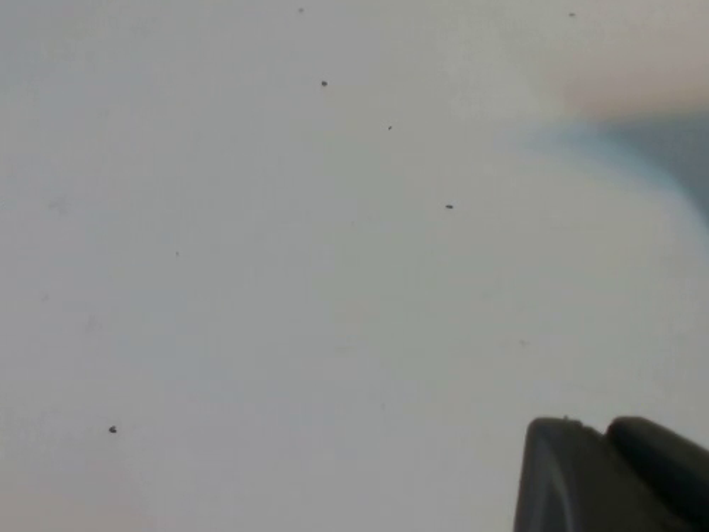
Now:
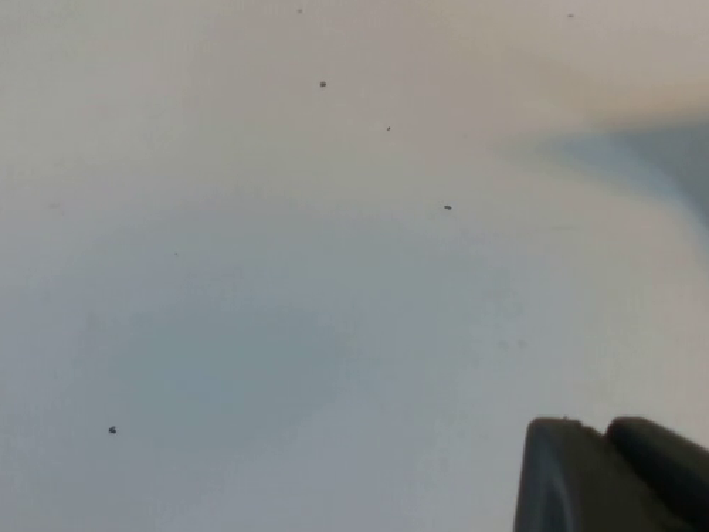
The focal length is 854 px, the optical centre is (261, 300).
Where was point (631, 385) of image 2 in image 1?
[633, 383]
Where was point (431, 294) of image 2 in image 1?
[432, 293]
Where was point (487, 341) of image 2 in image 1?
[488, 339]
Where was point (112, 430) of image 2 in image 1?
[112, 430]
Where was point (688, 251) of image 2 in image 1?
[690, 249]
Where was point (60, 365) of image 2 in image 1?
[60, 365]
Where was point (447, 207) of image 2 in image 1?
[449, 207]
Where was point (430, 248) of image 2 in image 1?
[431, 247]
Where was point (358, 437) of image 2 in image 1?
[358, 437]
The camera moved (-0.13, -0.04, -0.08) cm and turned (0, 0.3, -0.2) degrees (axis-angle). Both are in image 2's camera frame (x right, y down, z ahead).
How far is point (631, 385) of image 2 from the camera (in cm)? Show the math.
Same point in image 1: (633, 383)
Lens distortion: small
Corrected for the turn = (633, 383) rotated by (0, -0.3, 0.2) degrees = (627, 384)
Shift in x = 627 - 631 = -4 px, too small to triangulate
Depth ≈ 26.2 cm
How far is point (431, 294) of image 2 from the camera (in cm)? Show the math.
Same point in image 1: (432, 293)
Lens distortion: small
Corrected for the turn = (432, 293) rotated by (0, -0.3, 0.2) degrees = (427, 294)
Shift in x = 427 - 431 = -4 px, too small to triangulate
Depth ≈ 30.1 cm
